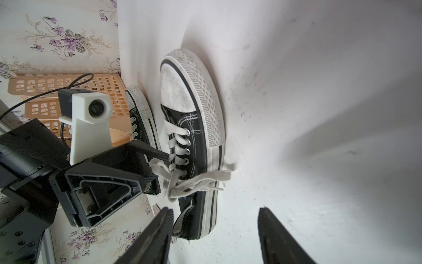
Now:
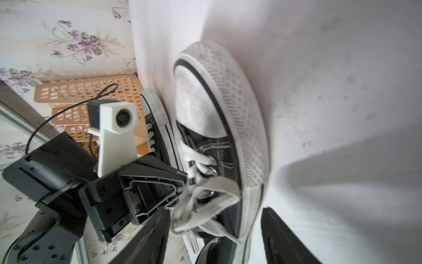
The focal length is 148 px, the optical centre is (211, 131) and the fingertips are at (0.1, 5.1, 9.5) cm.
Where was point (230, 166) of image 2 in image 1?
[198, 132]
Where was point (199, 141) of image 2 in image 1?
[177, 118]
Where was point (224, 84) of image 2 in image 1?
[194, 76]
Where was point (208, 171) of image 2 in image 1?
[183, 141]
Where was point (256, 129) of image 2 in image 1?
[214, 105]
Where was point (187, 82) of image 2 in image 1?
[170, 74]
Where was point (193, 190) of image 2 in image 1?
[174, 159]
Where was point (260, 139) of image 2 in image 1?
[217, 113]
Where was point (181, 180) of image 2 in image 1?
[165, 156]
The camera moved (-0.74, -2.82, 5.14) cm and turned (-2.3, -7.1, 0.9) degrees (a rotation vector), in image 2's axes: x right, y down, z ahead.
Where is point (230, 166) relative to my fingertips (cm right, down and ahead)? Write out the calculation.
Same point in image 1: (198, 132)
Lens distortion: small, but non-square pixels can throw off triangulation
Depth ≈ 10.3 cm
Right of the camera = (x - centre x) × depth / focal length = (230 - 211) × 10.3 / 148 = 1.3 cm
Down from the camera = (y - centre y) × depth / focal length = (166 - 131) × 10.3 / 148 = 2.4 cm
From the fingertips = (right, down, depth) - fingertips = (1.3, 2.4, 10.3) - (0.1, 5.1, 9.5) = (1.2, -2.7, 0.8) cm
Between the fingers? no
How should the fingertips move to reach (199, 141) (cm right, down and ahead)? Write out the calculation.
Same point in image 1: (177, 118)
Lens distortion: small
Corrected for the turn = (177, 118) rotated by (2.3, 7.1, -0.9) degrees = (196, 113)
Shift in y = 113 - 141 = -28 px
Pixels from centre = 113 - 131 = -18 px
Depth = (focal length × move down - pixels from centre × move ahead) / shift = (148 × (-2.82) - (-18) × 5.14) / (-28) = (-417.36 - (-92.52)) / (-28) = -324.84 / (-28) = 11.6 cm
Right of the camera = (x - centre x) × depth / focal length = (199 - 211) × 11.6 / 148 = -0.9 cm
Down from the camera = (y - centre y) × depth / focal length = (141 - 131) × 11.6 / 148 = 0.8 cm
From the fingertips = (right, down, depth) - fingertips = (-0.9, 0.8, 11.6) - (0.1, 5.1, 9.5) = (-1.0, -4.3, 2.1) cm
Between the fingers? no
